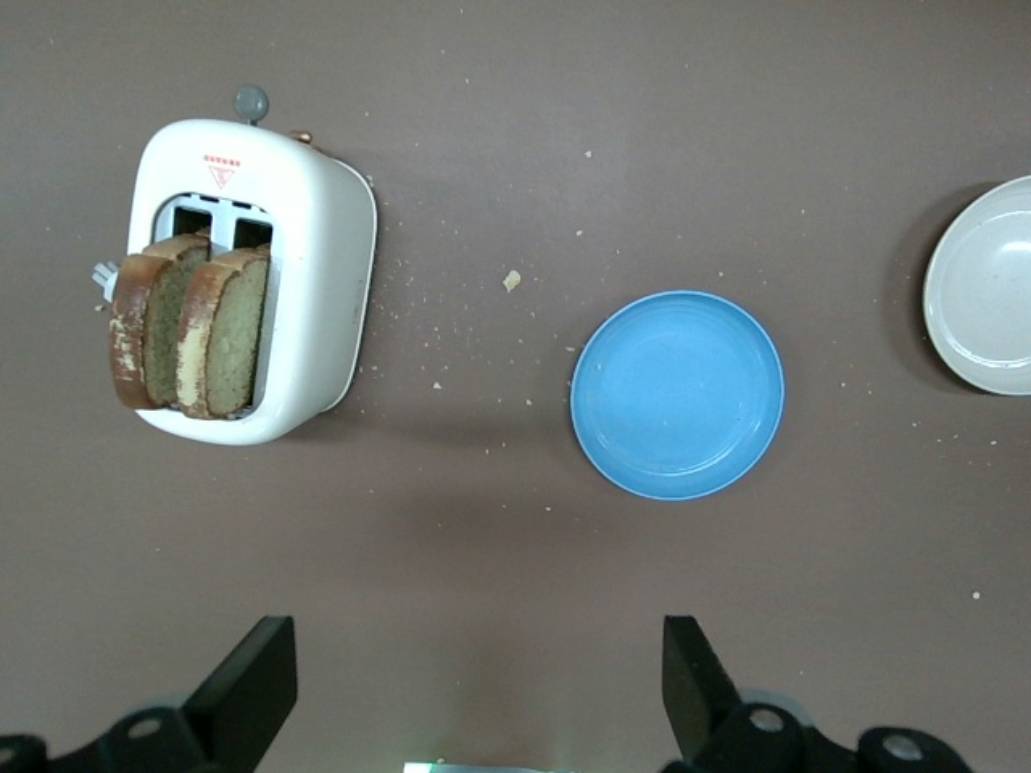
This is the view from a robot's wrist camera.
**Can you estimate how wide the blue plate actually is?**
19.9 cm.

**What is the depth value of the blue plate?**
59.3 cm.

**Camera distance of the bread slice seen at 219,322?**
37.2 cm.

